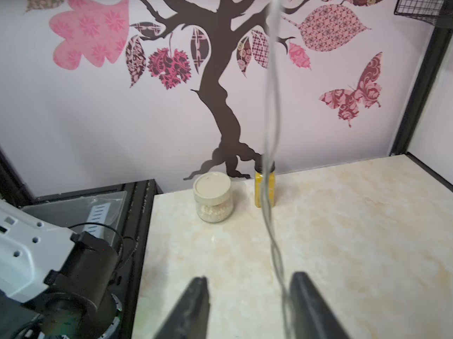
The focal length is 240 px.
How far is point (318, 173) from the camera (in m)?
0.641
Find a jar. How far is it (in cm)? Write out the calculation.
Pixel: (213, 192)
Endpoints: (195, 199), (231, 195)
Size in the image = sqrt((231 - 195)^2 + (199 - 195)^2) = 36 px
Actual size: about 7.7 cm
Distance = focal length * actual size / size in the image = 240 * 7.7 / 36 = 51.3 cm
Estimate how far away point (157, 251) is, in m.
0.467
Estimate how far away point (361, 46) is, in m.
0.566
